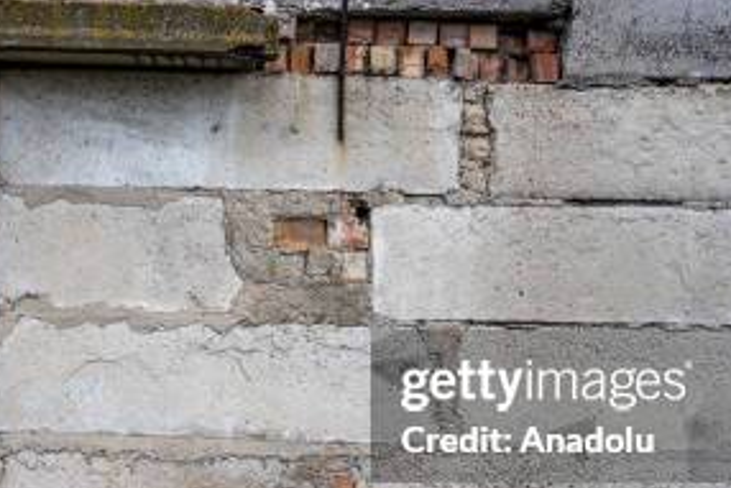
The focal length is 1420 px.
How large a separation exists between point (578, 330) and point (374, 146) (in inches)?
39.3

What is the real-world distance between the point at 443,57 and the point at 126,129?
120cm

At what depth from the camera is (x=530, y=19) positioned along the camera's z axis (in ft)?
17.4

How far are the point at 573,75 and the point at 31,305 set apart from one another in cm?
216

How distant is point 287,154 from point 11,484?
1562 millimetres

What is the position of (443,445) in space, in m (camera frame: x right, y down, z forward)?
(0.28, 0.73, 5.20)

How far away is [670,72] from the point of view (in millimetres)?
5320

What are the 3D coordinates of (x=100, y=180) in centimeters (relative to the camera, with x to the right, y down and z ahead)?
(-97, -23, 512)

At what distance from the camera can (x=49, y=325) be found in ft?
16.7

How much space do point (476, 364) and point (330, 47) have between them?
1276 millimetres

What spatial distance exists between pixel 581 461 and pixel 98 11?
2.36 m

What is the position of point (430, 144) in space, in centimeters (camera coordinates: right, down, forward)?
(24, -36, 523)

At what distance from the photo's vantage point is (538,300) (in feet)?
17.2

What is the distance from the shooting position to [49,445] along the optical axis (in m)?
5.07

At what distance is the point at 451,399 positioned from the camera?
5210mm

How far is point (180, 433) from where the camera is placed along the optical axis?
5110 millimetres

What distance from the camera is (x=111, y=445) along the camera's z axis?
5090 millimetres

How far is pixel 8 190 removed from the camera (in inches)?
201
